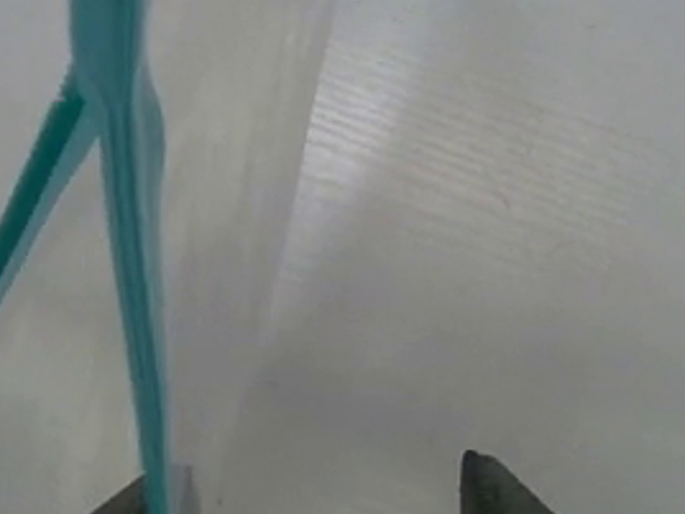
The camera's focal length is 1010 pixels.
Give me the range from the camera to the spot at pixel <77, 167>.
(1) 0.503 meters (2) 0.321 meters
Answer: (2) 0.321 meters
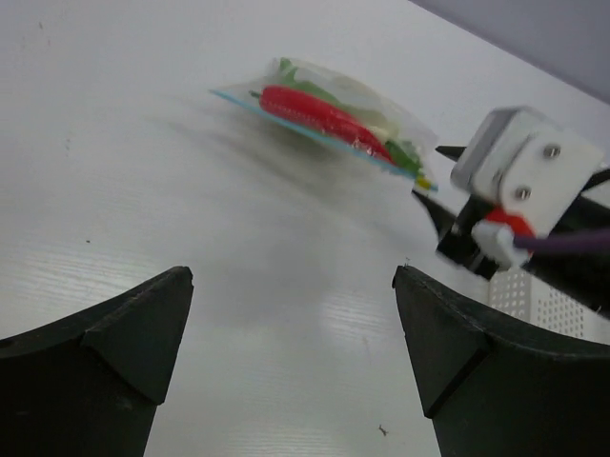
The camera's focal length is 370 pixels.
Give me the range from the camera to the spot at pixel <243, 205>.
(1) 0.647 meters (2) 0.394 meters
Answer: (2) 0.394 meters
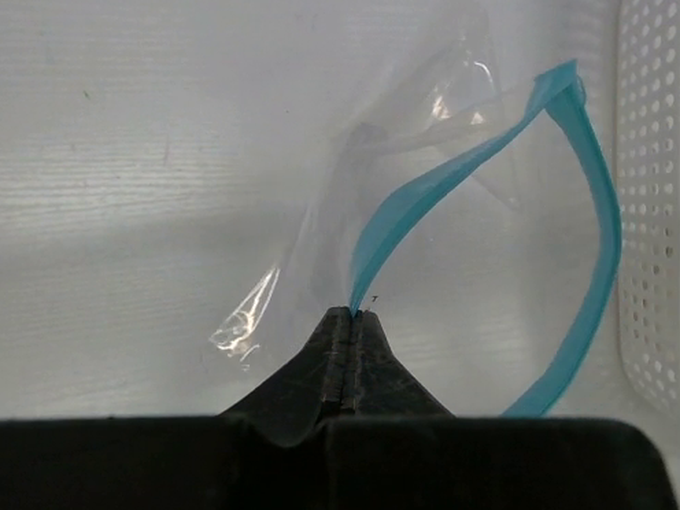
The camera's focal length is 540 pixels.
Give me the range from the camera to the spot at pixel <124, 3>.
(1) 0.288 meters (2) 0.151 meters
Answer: (1) 0.288 meters
